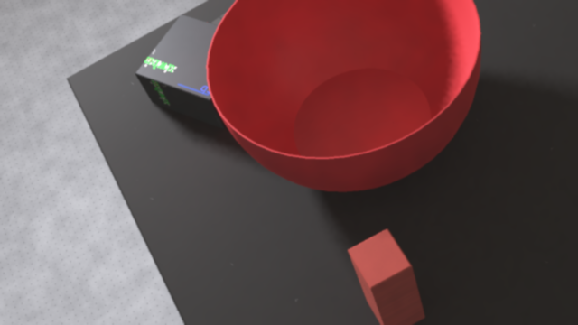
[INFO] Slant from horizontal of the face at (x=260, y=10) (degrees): 84
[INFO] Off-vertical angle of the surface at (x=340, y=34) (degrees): 38
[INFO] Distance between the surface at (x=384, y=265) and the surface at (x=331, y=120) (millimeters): 214
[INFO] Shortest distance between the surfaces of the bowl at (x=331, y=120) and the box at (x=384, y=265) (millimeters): 50
